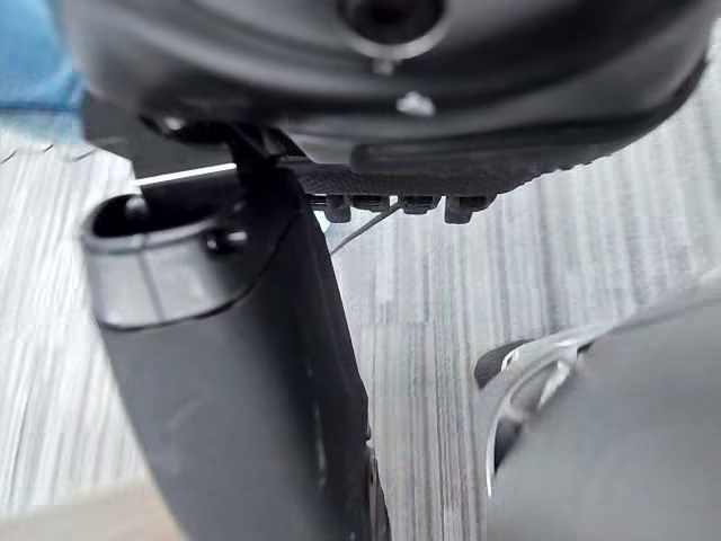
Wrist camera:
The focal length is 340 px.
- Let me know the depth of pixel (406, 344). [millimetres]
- about 630 millimetres
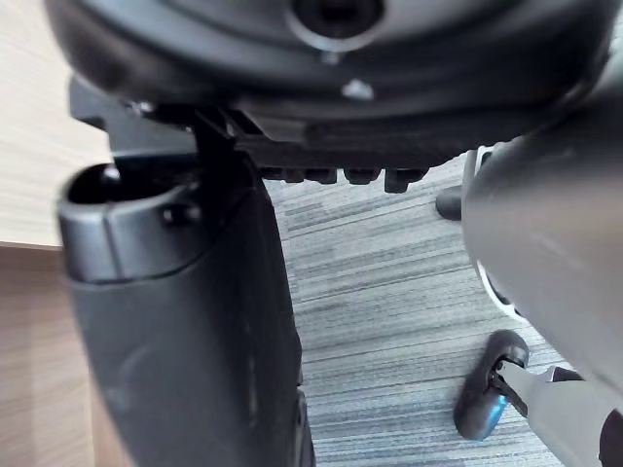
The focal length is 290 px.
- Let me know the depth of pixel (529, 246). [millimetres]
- about 92 millimetres
